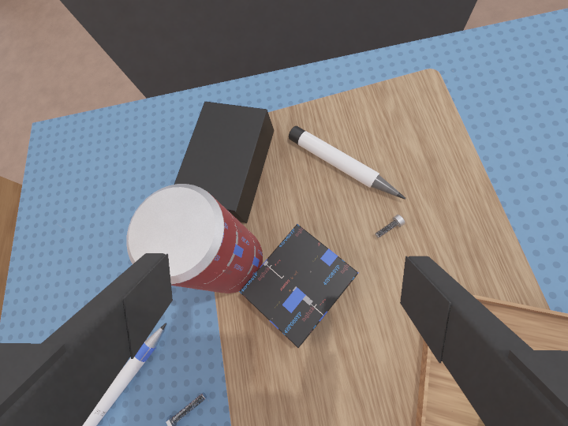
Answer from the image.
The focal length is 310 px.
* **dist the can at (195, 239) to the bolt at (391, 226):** 183 millimeters
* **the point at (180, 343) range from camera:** 291 millimeters
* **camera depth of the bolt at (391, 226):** 286 millimeters
